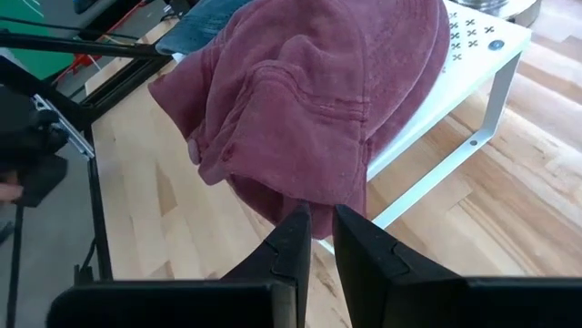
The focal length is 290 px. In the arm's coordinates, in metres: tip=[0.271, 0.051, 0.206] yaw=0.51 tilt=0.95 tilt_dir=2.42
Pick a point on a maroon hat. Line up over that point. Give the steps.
Maroon hat: at (309, 100)
Where the gripper would land: (402, 285)
Offset right in the picture: about -0.008 m
Offset up in the picture: about 0.064 m
Picture right, in the arm's axes = (cos(yaw), sin(yaw)) = (cos(0.51), sin(0.51)) = (0.873, 0.488)
Picture up, in the arm's axes = (-sin(yaw), cos(yaw)) = (-0.488, 0.873)
Move = offset right * picture right + offset up * picture up = -0.008 * (0.873, 0.488) + 0.064 * (-0.488, 0.873) = (-0.038, 0.052) m
New position = tip + move = (0.271, 0.051) + (-0.038, 0.052) = (0.233, 0.103) m
Distance to move = sqrt((-0.038)^2 + 0.052^2) = 0.064 m
Already lined up (within 0.02 m)? 0.064 >= 0.02, so no
